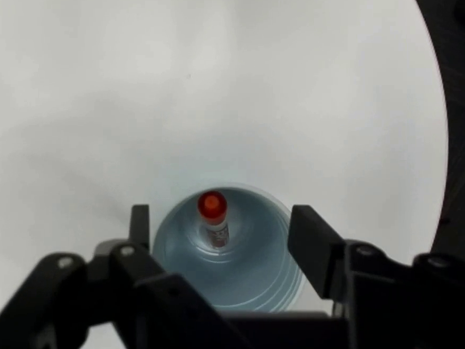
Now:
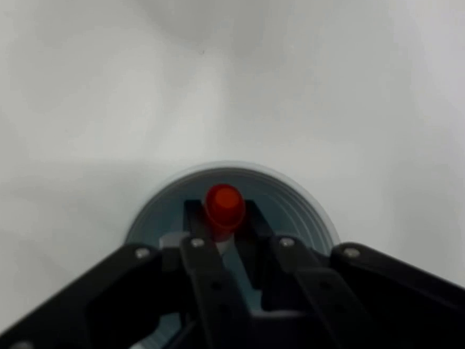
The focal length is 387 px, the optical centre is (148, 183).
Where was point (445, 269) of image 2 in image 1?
[388, 241]
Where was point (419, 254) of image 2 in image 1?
[367, 230]
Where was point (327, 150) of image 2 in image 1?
[292, 152]
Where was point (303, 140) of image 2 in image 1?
[273, 145]
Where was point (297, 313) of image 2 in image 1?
on the gripper
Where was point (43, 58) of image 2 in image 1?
[57, 88]
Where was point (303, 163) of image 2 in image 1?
[273, 164]
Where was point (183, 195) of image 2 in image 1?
moved
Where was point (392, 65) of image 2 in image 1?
[347, 78]
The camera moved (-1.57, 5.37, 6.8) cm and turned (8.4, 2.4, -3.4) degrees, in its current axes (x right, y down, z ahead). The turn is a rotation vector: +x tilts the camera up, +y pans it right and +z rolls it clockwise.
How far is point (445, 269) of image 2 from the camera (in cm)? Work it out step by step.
Same point in image 1: (388, 241)
Lens distortion: small
With the camera's turn undone = (388, 241) rotated by (-8.4, -2.4, 3.4) degrees = (369, 313)
Disparity in x = 369 - 445 = -76 px
Pixels from centre = 369 - 148 = 221 px
Depth = (focal length * move right - pixels from centre * move ahead) / disparity = (387 * (-1.57) - 221 * 6.8) / (-76) = (-607.59 - 1502.8) / (-76) = -2110.39 / (-76) = 27.8 cm
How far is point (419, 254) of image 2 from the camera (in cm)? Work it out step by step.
Same point in image 1: (367, 230)
Lens distortion: small
With the camera's turn undone = (367, 230) rotated by (-8.4, -2.4, 3.4) degrees = (348, 300)
Disparity in x = 348 - 419 = -71 px
Pixels from centre = 348 - 148 = 200 px
Depth = (focal length * move right - pixels from centre * move ahead) / disparity = (387 * (-1.57) - 200 * 6.8) / (-71) = (-607.59 - 1360) / (-71) = -1967.59 / (-71) = 27.7 cm
